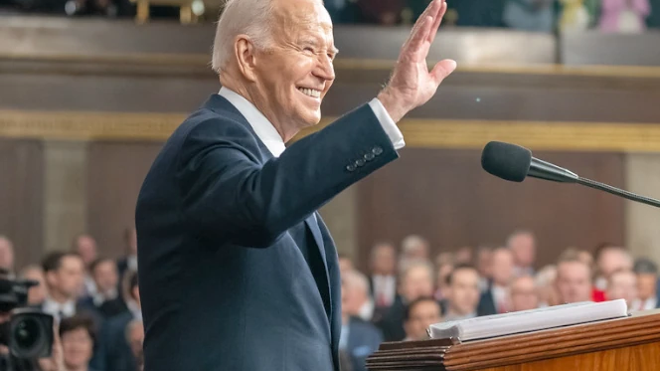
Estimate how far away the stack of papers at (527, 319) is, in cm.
343.9
